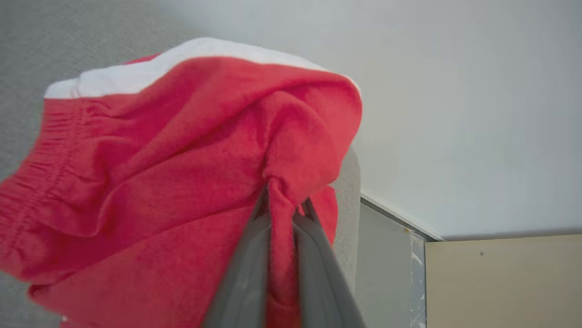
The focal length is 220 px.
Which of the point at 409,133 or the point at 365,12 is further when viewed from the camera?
the point at 409,133

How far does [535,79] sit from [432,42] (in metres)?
0.172

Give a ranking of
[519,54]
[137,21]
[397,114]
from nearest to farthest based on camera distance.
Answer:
1. [137,21]
2. [519,54]
3. [397,114]

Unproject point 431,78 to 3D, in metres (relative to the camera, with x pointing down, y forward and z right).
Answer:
(-0.167, 0.352, 0.226)

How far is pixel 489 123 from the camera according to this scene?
39.3 cm

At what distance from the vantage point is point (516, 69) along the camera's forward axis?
1.015ft

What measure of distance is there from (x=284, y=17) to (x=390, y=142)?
322mm

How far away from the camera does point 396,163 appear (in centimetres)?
54.1

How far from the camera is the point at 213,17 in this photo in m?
0.346

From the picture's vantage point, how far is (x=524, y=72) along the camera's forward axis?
309 millimetres

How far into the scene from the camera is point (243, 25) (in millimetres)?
349

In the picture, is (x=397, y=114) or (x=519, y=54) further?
(x=397, y=114)

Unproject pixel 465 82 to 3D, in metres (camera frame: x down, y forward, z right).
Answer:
(-0.158, 0.345, 0.278)

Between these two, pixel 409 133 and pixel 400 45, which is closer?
pixel 400 45

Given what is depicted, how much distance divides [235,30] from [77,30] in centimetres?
23.2

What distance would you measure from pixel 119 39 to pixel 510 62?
49.2 centimetres

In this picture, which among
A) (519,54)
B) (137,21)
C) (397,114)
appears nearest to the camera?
(137,21)

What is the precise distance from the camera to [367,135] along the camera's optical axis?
0.487 m

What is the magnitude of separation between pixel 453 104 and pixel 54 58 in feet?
1.702

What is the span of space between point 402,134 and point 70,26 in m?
0.510

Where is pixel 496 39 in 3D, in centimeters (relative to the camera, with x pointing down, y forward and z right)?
(-19.4, 28.7, 28.0)

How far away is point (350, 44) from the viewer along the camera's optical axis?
13.30 inches

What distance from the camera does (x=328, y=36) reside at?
334mm
